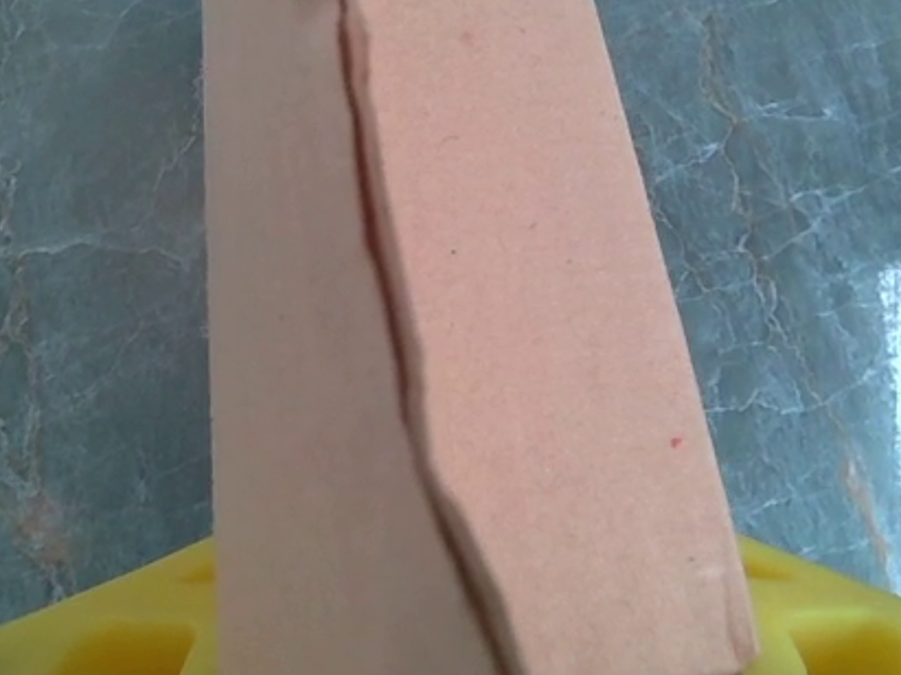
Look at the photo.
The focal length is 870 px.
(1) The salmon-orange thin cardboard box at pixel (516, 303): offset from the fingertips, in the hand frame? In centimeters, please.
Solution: right by 0cm, up by 4cm, back by 1cm
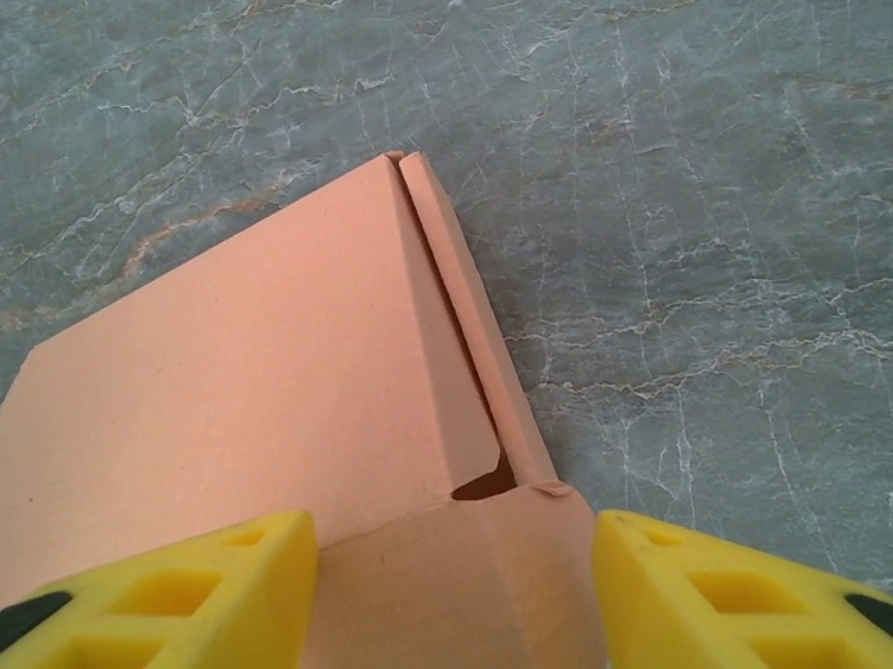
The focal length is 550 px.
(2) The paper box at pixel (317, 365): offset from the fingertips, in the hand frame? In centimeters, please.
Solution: left by 3cm, up by 1cm, forward by 4cm
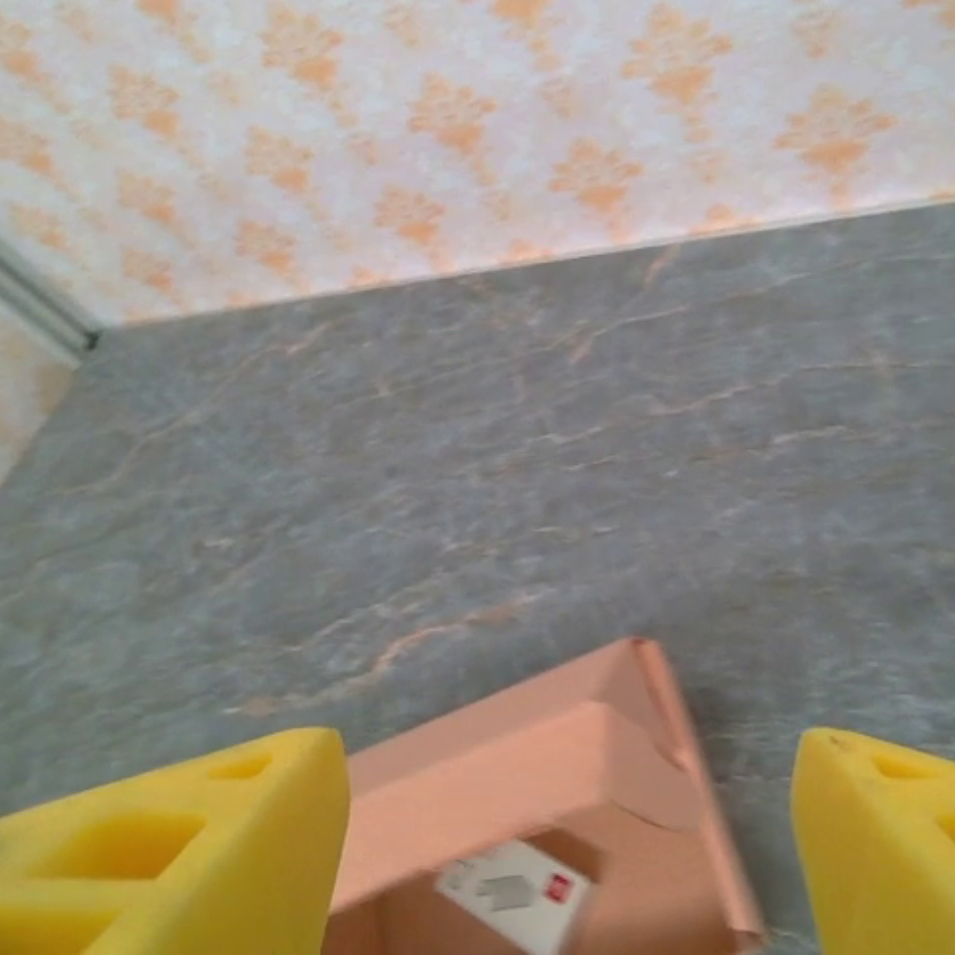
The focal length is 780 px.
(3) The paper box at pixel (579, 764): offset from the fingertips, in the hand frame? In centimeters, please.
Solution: right by 0cm, down by 6cm, forward by 6cm
